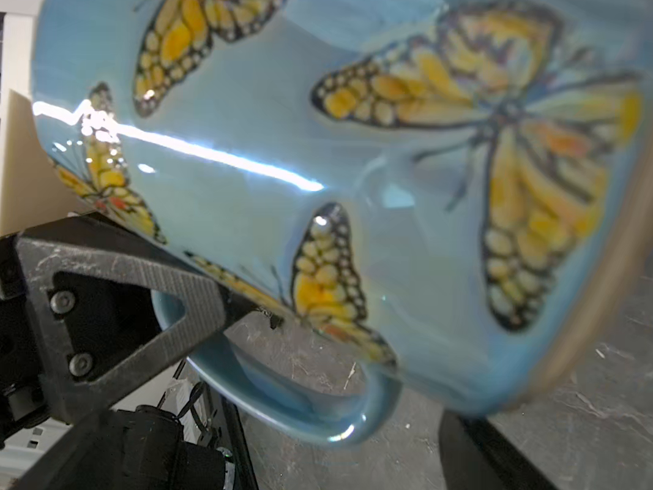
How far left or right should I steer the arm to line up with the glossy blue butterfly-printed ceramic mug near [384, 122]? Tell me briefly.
Roughly 1.5 cm right.
